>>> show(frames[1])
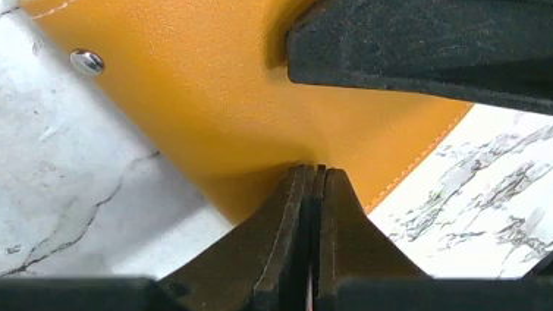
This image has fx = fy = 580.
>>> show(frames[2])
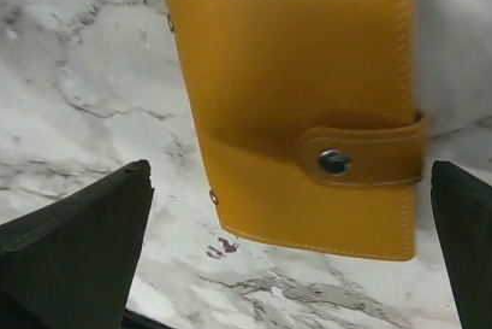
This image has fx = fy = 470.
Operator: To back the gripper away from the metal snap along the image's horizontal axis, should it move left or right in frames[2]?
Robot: left
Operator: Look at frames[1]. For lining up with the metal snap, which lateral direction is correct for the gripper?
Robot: left
